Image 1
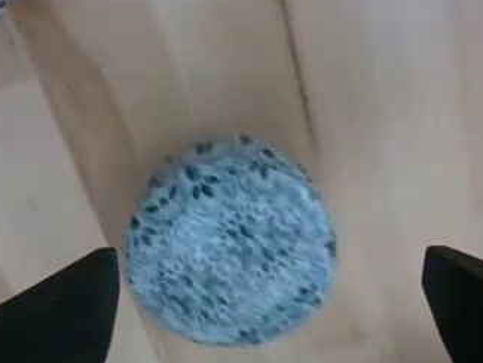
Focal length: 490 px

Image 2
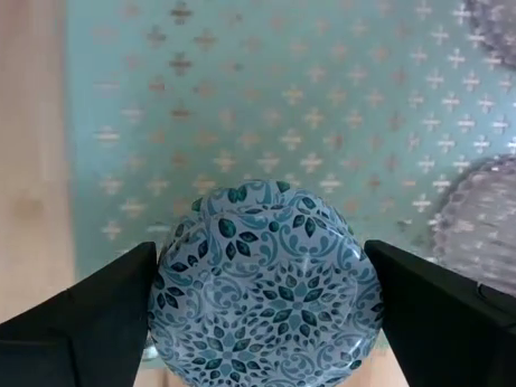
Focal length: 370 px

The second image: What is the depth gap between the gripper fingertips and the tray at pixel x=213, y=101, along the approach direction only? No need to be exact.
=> 31 mm
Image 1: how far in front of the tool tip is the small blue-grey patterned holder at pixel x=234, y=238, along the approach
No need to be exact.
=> 29 mm
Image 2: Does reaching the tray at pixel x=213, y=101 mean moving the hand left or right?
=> left
